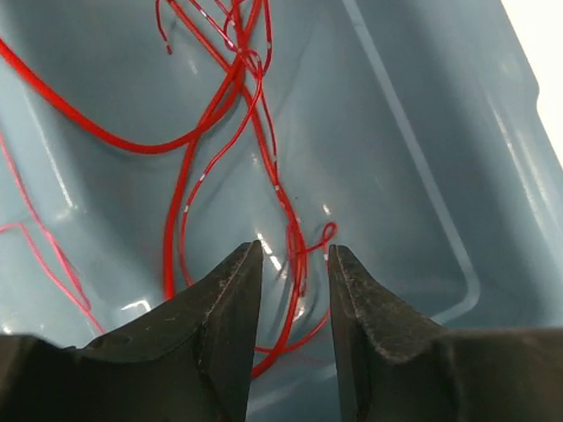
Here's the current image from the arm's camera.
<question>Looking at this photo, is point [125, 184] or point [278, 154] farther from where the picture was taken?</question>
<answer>point [278, 154]</answer>
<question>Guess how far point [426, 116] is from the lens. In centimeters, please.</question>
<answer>14 centimetres</answer>
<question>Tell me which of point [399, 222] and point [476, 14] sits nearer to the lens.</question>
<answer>point [476, 14]</answer>
